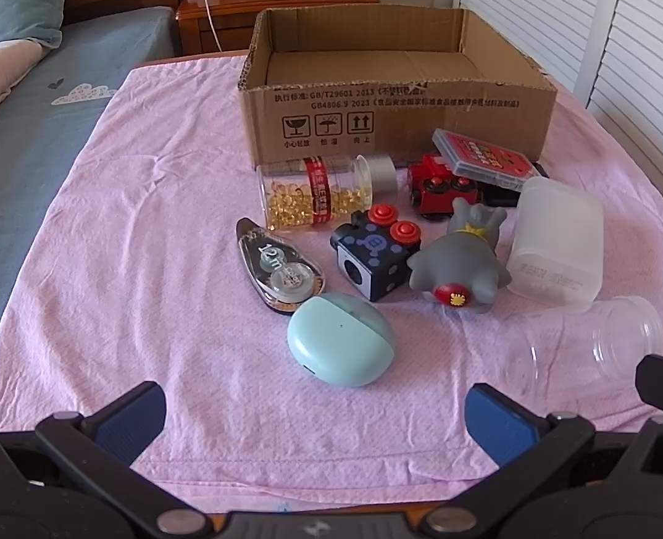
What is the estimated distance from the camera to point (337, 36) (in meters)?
0.51

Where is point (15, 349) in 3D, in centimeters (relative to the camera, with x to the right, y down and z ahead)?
(-20.9, 5.2, 25.0)

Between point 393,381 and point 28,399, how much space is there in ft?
0.72

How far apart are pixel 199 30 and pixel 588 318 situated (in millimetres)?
1007

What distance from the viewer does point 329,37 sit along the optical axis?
507mm

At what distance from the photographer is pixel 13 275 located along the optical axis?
1.313 ft

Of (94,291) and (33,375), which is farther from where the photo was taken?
(94,291)

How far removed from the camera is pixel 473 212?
27.5 cm

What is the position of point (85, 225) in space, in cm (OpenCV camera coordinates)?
(-19.7, -3.7, 33.1)

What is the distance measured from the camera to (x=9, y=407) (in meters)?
0.22

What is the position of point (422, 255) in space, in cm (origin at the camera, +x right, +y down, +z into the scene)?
(5.2, -0.8, 26.0)

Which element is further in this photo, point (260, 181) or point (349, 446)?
point (260, 181)

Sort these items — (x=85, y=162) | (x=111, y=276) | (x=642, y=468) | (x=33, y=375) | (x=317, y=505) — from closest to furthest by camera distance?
(x=642, y=468) → (x=317, y=505) → (x=33, y=375) → (x=111, y=276) → (x=85, y=162)

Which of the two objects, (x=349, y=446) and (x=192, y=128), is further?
(x=192, y=128)

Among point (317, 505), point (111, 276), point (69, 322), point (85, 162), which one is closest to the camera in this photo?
point (317, 505)

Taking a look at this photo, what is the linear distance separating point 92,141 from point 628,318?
498 millimetres

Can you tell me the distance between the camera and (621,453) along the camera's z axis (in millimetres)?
78

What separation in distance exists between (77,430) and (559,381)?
0.24m

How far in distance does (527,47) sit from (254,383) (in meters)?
1.04

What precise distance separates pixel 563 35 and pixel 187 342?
930 mm

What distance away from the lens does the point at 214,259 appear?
305 millimetres

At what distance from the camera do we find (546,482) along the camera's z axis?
0.07 metres

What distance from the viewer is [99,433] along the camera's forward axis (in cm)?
9.4
